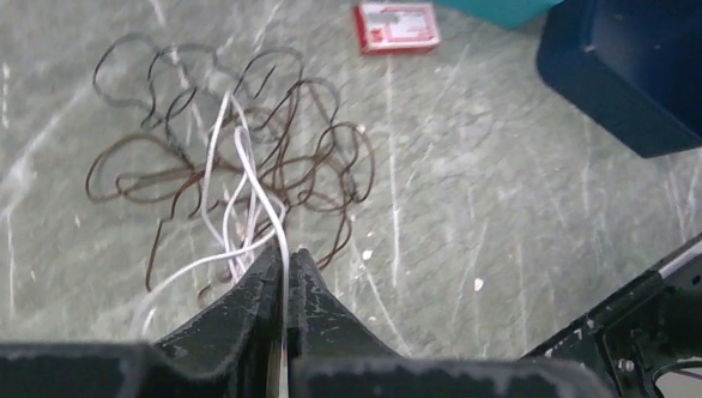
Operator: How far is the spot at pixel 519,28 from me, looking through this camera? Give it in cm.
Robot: 49.9cm
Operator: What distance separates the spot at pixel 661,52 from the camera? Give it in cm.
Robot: 60.0cm
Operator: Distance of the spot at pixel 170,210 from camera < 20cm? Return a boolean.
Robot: false
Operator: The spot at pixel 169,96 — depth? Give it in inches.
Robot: 13.1in
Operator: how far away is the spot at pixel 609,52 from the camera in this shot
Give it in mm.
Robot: 558mm
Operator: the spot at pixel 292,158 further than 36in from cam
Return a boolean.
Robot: false
